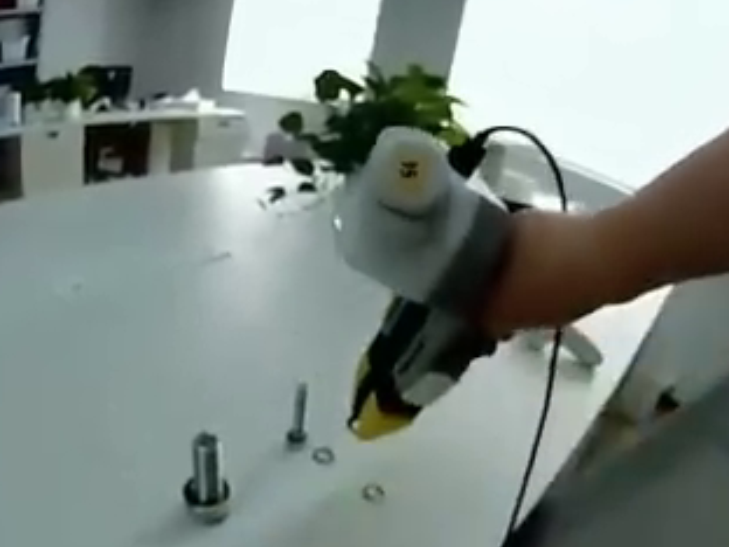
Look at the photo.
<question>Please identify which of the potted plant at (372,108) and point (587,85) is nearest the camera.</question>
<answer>the potted plant at (372,108)</answer>
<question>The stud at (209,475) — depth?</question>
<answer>roughly 31.0cm</answer>
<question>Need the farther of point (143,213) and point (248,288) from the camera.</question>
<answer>point (143,213)</answer>
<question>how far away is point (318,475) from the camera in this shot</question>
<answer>roughly 38.0cm</answer>
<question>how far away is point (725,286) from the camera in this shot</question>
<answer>roughly 195.9cm</answer>
